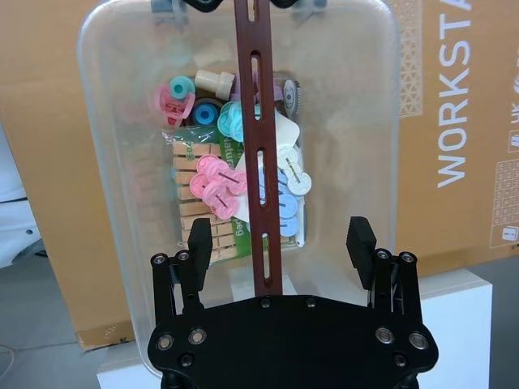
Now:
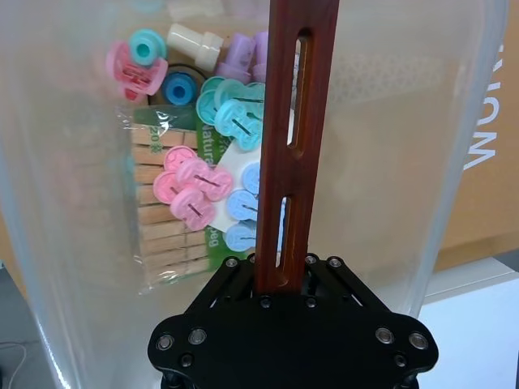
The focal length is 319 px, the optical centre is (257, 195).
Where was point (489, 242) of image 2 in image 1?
[461, 254]
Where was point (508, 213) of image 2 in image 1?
[476, 228]
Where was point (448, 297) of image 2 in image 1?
[425, 298]
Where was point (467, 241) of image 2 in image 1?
[442, 251]
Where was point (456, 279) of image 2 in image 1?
[432, 284]
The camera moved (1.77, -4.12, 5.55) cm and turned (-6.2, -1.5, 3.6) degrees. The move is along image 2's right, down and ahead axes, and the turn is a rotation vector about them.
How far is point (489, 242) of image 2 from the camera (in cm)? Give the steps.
In image 1: (461, 254)
Lens distortion: small
With the camera's turn undone = (461, 254) rotated by (6.2, 1.5, -3.6) degrees = (473, 206)
Parallax in y = 206 − 242 = -36 px
Pixels from centre = 206 − 195 = 11 px
Depth = (focal length × move down − pixels from centre × move ahead) / parallax = (319 × (-4.12) − 11 × 5.55) / (-36) = (-1314.28 − 61.05) / (-36) = -1375.33 / (-36) = 38.2 cm
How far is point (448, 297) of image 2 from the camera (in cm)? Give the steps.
In image 1: (425, 298)
Lens distortion: small
With the camera's turn undone = (425, 298) rotated by (6.2, 1.5, -3.6) degrees = (436, 251)
Parallax in y = 251 − 297 = -46 px
Pixels from centre = 251 − 195 = 56 px
Depth = (focal length × move down − pixels from centre × move ahead) / parallax = (319 × (-4.12) − 56 × 5.55) / (-46) = (-1314.28 − 310.8) / (-46) = -1625.08 / (-46) = 35.3 cm
